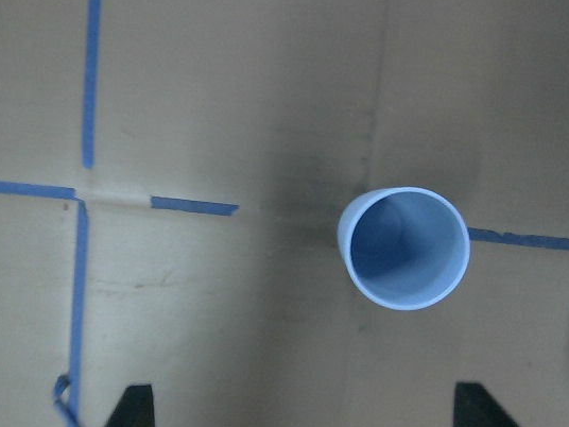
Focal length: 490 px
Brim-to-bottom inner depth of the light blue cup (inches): 4.1
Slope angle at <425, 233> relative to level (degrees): 84
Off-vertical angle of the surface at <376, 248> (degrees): 87
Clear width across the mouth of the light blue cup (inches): 2.9
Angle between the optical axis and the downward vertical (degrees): 7
